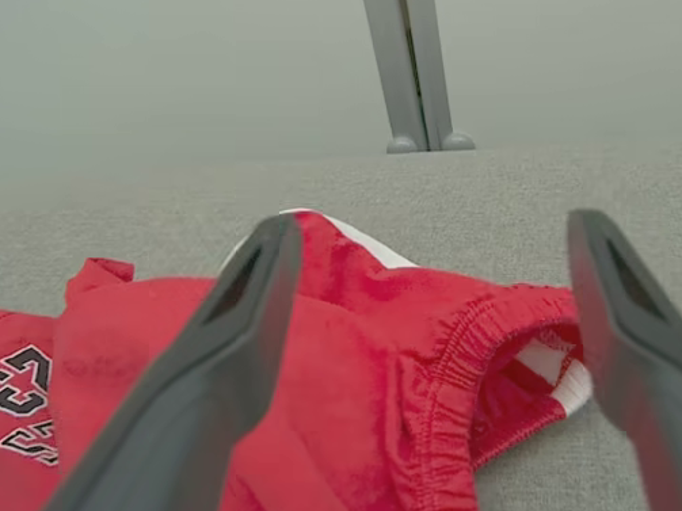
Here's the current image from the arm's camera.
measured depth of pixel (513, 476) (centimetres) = 24.4
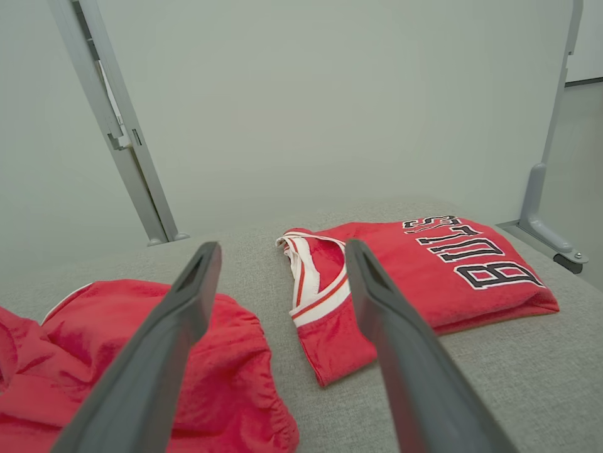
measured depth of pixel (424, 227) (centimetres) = 36.2
